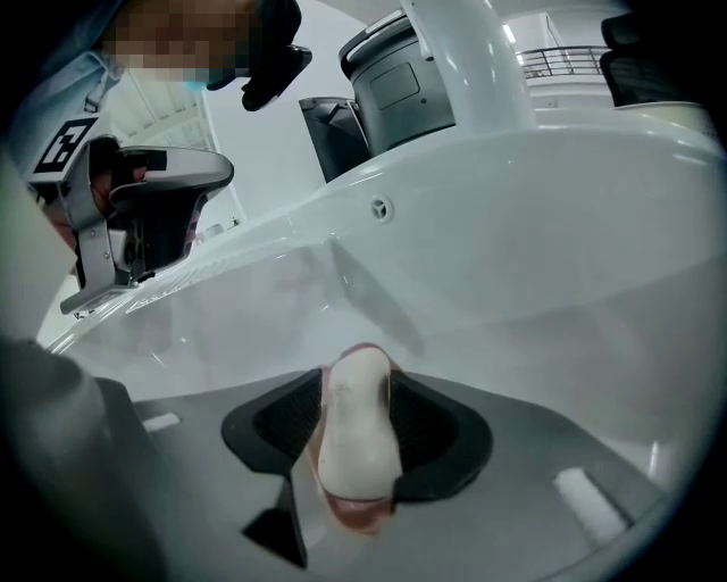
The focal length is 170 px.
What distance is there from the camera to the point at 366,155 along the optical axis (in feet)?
2.53

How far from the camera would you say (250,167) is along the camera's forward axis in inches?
12.39

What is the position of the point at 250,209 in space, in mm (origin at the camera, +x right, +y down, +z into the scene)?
(-263, -183, 344)

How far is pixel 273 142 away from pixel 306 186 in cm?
14.5

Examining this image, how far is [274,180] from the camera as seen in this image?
356 mm

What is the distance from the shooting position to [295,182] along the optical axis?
1.275 ft

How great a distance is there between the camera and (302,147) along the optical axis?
0.37m

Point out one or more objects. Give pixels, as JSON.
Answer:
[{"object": "bar", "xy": [354, 439]}]

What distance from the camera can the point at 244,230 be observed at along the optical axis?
30.3 centimetres

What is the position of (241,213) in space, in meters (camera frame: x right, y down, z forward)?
(-0.282, -0.173, 0.335)

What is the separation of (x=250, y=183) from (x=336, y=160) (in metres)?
0.53

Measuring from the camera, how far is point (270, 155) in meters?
0.33

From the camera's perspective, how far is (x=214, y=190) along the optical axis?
113 mm
